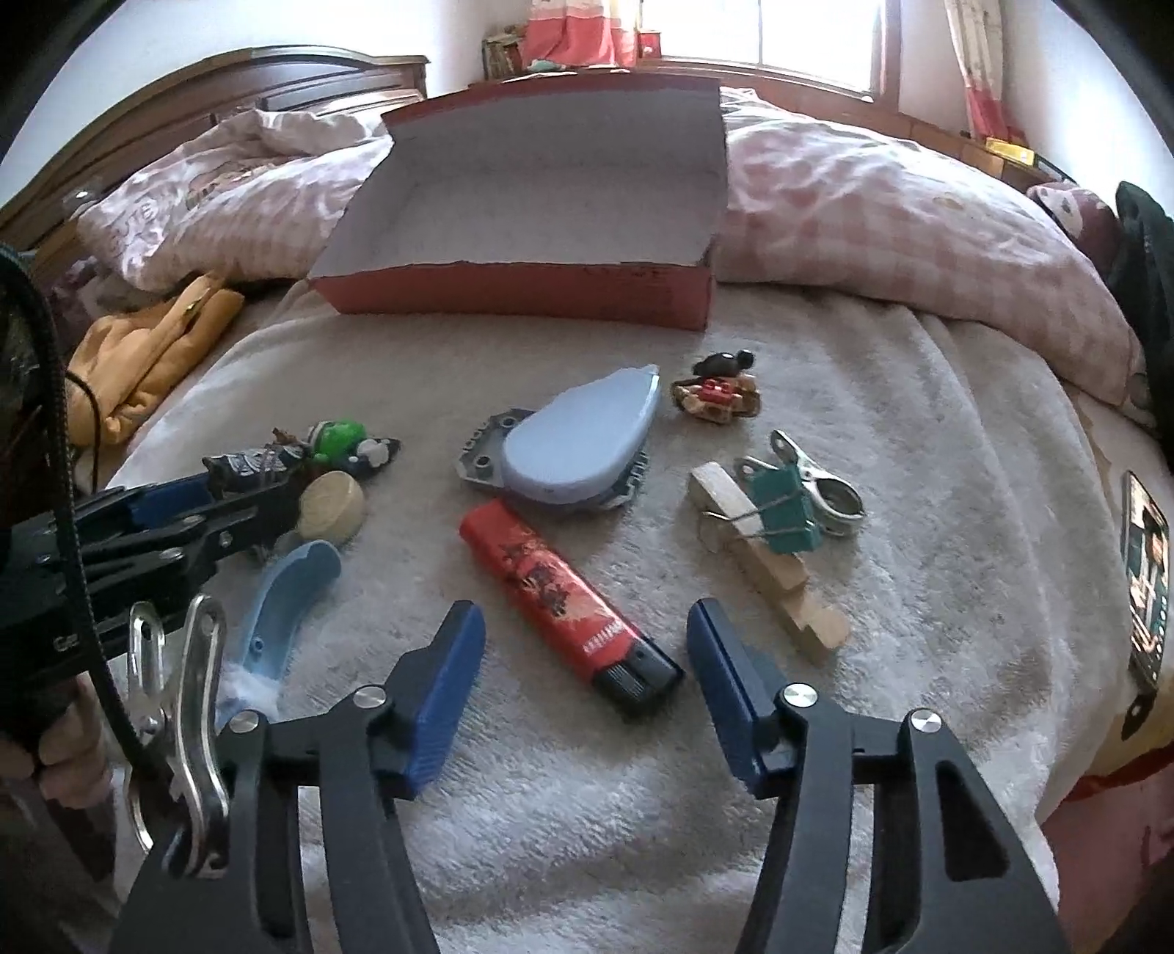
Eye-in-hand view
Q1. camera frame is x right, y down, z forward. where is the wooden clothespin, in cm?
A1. (5.4, 2.1, 12.4)

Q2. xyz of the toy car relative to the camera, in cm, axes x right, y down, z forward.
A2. (5.5, -4.3, 17.6)

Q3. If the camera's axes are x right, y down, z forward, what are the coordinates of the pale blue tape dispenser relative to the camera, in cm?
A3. (-0.4, -1.5, 14.5)

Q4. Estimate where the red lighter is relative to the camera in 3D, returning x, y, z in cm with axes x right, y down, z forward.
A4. (-0.6, 2.8, 12.2)

